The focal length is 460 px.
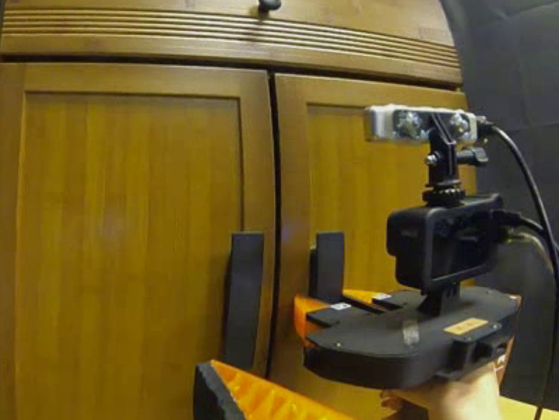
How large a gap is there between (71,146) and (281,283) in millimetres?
262

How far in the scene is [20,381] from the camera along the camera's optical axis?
0.36 metres

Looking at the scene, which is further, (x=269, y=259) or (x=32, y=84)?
(x=269, y=259)

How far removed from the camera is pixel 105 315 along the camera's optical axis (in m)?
0.40

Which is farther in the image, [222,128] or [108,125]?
[222,128]

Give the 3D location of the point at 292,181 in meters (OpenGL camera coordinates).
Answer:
(0.014, 0.033, -0.465)

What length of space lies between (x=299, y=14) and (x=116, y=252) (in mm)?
357

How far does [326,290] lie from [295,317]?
41 millimetres

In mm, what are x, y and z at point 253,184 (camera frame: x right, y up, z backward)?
(-26, 29, -450)

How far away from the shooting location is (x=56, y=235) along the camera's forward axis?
1.231ft

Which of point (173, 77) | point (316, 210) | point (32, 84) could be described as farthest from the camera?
point (316, 210)

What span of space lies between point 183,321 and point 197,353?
0.143ft

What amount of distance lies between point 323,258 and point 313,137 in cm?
14.2

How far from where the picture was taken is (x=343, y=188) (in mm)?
490

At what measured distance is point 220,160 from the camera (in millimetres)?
438

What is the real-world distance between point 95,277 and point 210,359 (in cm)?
15.4

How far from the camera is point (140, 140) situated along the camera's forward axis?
0.41 meters

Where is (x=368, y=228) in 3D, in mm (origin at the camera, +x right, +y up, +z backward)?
(102, -25, -504)

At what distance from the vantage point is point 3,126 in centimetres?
35.0

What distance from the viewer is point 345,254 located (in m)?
0.49

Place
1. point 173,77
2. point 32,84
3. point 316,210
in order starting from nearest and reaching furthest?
point 32,84
point 173,77
point 316,210

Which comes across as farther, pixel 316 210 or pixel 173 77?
pixel 316 210

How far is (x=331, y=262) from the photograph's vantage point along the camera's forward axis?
443 millimetres
